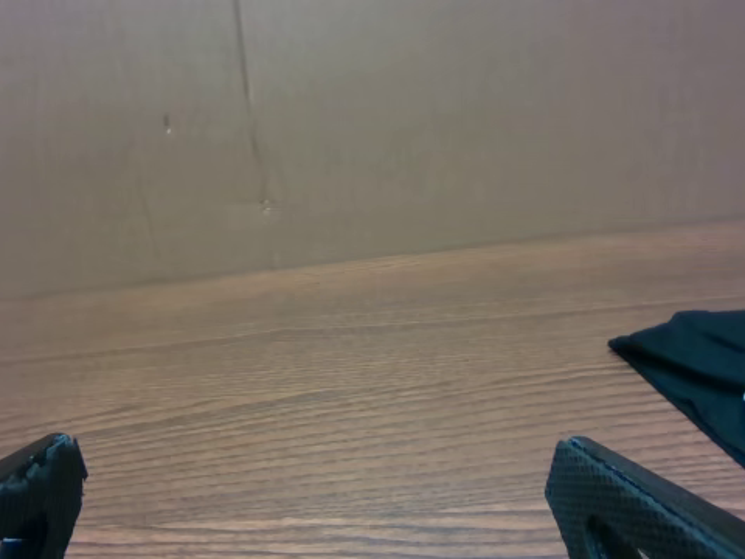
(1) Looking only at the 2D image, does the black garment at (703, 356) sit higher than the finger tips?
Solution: yes
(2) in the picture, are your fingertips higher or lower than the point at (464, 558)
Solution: higher
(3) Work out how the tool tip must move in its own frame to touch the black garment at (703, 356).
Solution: 28.2 cm to the right, 13.2 cm down and 23.7 cm forward
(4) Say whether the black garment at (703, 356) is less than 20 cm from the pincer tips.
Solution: no
